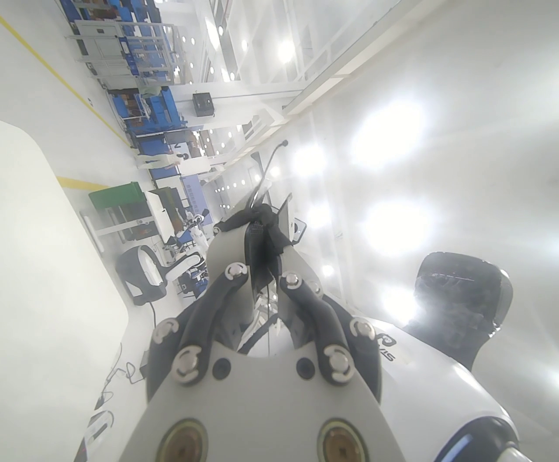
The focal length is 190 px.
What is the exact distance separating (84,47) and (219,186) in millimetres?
4057

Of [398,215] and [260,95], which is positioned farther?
[260,95]

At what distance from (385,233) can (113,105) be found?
668.7cm

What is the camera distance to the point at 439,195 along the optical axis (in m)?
3.05

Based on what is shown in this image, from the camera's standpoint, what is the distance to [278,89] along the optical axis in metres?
4.80

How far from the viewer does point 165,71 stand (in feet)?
14.92

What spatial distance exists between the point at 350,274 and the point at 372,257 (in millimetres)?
880

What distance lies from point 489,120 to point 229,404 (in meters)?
3.87

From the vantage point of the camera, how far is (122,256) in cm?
228.5

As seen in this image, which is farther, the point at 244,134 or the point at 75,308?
the point at 244,134

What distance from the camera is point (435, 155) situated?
2.94 metres

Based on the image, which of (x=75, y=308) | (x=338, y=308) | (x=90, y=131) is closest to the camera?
(x=338, y=308)

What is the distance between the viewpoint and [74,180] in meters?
1.99

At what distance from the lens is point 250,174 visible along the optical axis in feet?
23.23

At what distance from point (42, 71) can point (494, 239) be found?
5.92 m

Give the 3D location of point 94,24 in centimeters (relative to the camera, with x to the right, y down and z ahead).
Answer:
(-322.6, -377.0, 358.9)

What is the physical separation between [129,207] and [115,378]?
1761 millimetres

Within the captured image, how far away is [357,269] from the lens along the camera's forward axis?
4.78 meters

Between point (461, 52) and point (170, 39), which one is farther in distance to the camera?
point (170, 39)

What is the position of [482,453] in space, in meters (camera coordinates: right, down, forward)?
(0.286, 0.299, 0.260)

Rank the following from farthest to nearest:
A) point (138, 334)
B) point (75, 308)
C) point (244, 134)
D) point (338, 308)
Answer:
point (244, 134) → point (138, 334) → point (75, 308) → point (338, 308)

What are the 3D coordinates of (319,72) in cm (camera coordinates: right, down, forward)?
(102.0, -313.6, 389.4)

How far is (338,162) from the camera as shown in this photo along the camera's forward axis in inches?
171.42
